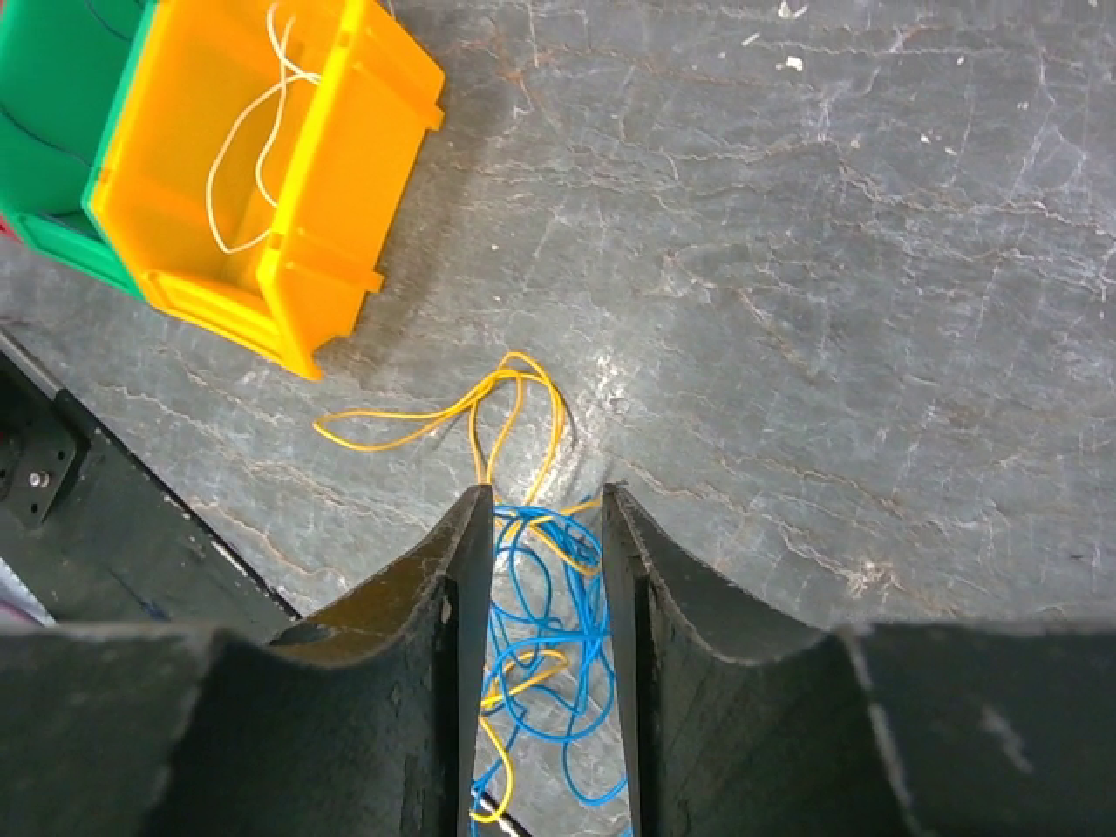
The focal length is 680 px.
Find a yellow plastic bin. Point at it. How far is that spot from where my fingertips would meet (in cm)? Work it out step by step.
Where the fingertips would meet: at (544, 503), depth ≈ 14.9 cm
Yellow plastic bin: at (281, 297), depth ≈ 28.7 cm
Ahead = object depth - fingertip depth = 28.7 - 14.9 = 13.8 cm
Right of the fingertips ≈ -11.3 cm
Down from the fingertips ≈ -7.0 cm
Total distance = √(ahead² + right² + down²) = √(13.8² + (-11.3)² + (-7.0)²) = 19.2 cm
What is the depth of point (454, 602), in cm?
9.0
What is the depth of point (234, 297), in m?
0.34
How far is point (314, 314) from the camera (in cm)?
31.6
